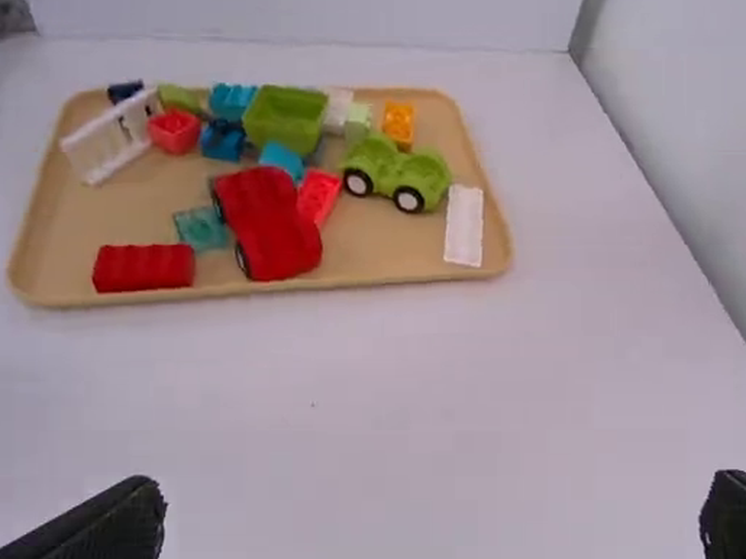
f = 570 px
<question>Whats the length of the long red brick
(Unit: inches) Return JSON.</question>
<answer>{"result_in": 2.6}</answer>
